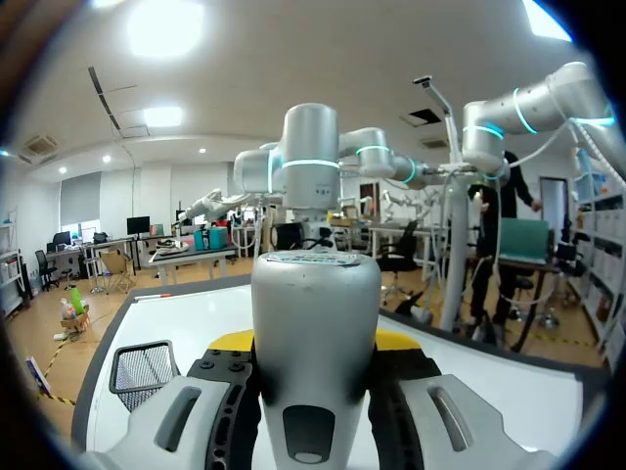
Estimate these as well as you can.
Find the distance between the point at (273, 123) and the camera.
318.2 cm.

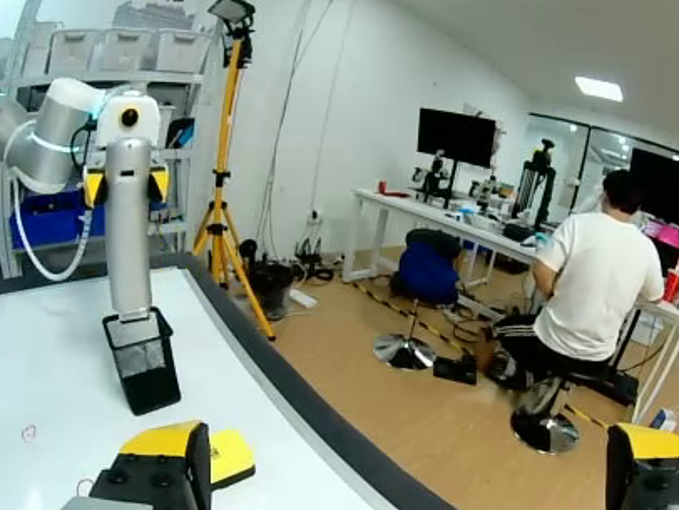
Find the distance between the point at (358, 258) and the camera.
335.8 cm.

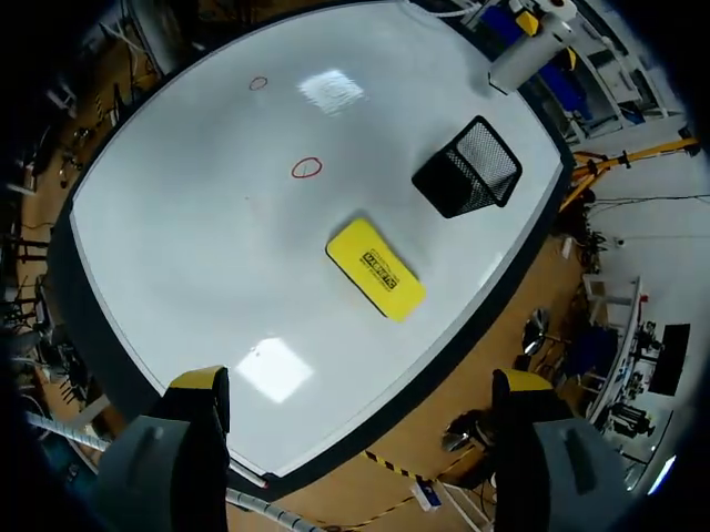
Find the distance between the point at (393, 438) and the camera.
112.9 cm.

